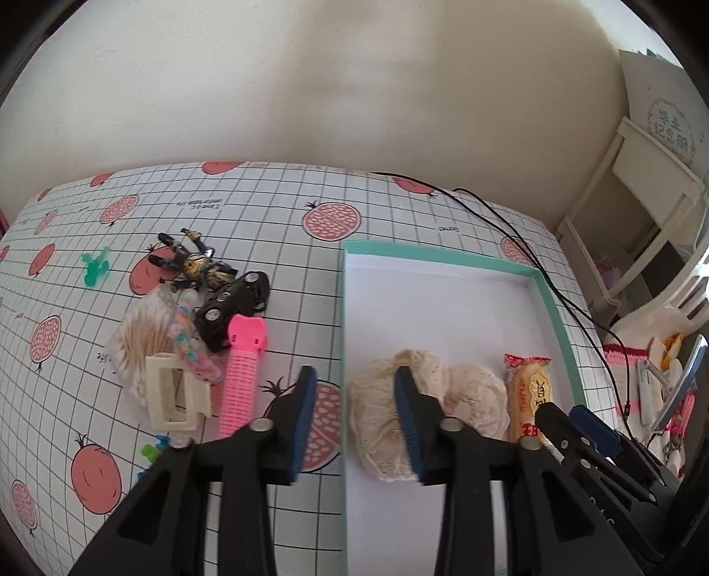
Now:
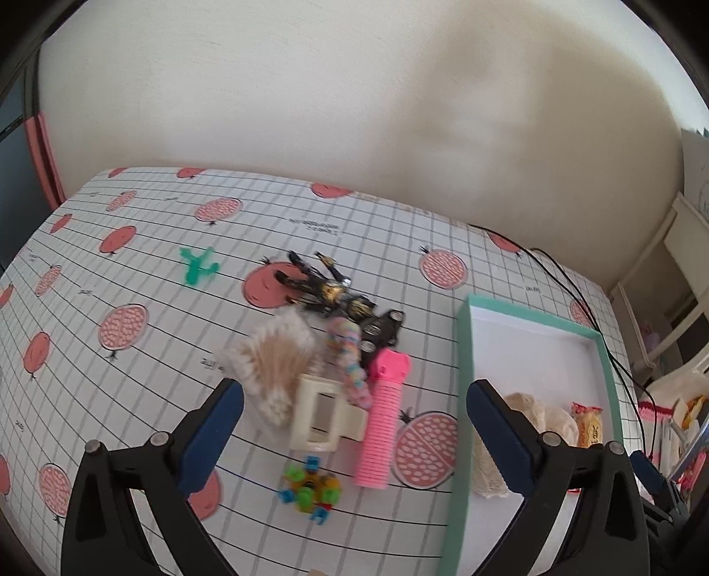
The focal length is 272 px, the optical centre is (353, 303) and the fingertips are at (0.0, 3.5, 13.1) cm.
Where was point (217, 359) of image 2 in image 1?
[107, 351]
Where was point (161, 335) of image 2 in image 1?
[70, 339]
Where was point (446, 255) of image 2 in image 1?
[336, 207]
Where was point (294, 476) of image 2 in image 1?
[147, 457]
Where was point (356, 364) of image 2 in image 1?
[183, 334]
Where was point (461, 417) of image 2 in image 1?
[342, 384]
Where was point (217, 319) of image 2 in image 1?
[109, 313]
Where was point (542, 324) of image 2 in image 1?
[458, 264]
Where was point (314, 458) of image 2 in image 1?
[164, 438]
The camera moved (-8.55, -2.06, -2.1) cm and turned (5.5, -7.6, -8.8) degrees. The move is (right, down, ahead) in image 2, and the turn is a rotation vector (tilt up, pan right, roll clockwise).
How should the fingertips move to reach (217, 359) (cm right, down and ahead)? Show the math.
Match in image 1: (107, 351)
Lens distortion: too large to triangulate
Depth by eye ≈ 21.6 cm
Right of the camera ≈ -12.0 cm
Down from the camera ≈ 4.9 cm
From the fingertips = (right, down, depth) - fingertips = (-12.0, 4.9, 21.6) - (0.0, 3.5, 13.1) = (-12.0, 1.4, 8.5) cm
Between the fingers? no
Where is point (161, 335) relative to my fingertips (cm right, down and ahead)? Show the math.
Match in image 1: (70, 339)
Lens distortion: too large to triangulate
Depth by eye ≈ 21.9 cm
Right of the camera ≈ -19.0 cm
Down from the camera ≈ 3.1 cm
From the fingertips = (right, down, depth) - fingertips = (-19.0, 3.1, 21.9) - (0.0, 3.5, 13.1) = (-19.0, -0.4, 8.8) cm
Between the fingers? no
